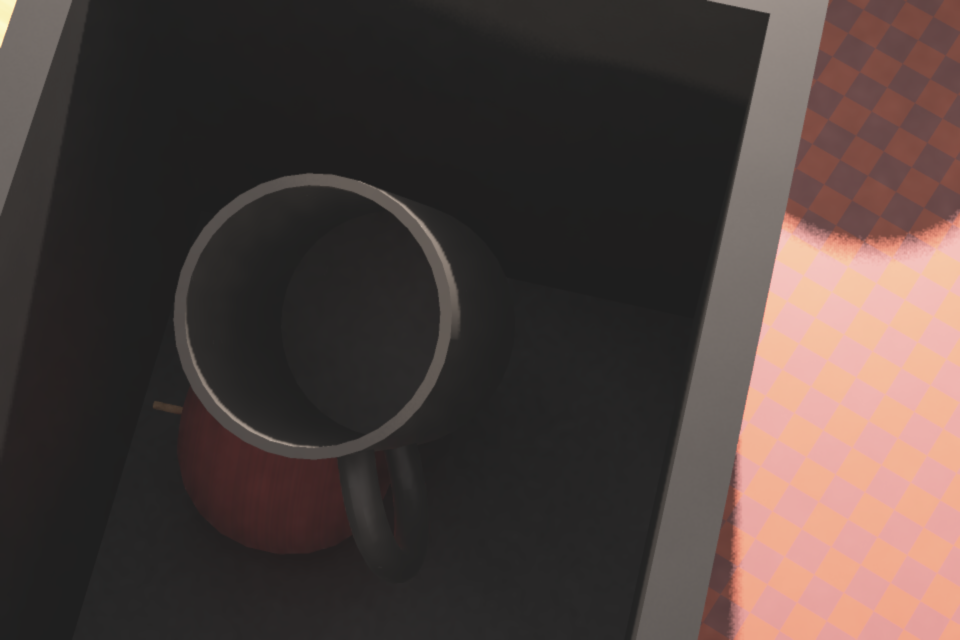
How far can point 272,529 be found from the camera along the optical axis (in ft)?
2.375

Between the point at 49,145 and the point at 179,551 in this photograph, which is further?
the point at 179,551

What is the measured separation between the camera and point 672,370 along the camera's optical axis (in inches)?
31.38

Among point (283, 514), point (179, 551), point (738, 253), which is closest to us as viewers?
point (738, 253)

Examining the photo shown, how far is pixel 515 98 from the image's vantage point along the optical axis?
680mm

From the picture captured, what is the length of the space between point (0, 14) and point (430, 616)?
86.5 cm

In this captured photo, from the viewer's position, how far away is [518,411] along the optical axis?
0.792 meters

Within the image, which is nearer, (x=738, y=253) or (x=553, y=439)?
(x=738, y=253)

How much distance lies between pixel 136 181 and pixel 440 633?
0.579 feet

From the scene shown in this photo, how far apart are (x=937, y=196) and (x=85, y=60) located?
0.329 m

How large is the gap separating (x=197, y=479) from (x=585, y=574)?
0.437ft

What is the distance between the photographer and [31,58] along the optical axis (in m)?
0.595

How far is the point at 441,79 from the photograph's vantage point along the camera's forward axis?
679 millimetres

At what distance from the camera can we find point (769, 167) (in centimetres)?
58.6

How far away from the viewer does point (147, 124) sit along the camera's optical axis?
71.1cm

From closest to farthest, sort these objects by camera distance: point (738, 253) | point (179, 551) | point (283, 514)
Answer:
point (738, 253) < point (283, 514) < point (179, 551)

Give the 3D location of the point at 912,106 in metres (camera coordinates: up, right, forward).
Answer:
(0.075, 0.152, 0.836)

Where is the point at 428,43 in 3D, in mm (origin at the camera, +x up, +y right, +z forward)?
(77, -14, 660)

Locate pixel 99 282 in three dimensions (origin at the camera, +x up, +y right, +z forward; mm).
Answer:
(11, -111, 695)

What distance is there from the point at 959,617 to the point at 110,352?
11.23 inches

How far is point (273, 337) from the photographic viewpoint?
70.2cm

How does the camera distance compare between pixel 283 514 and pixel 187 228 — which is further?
pixel 187 228
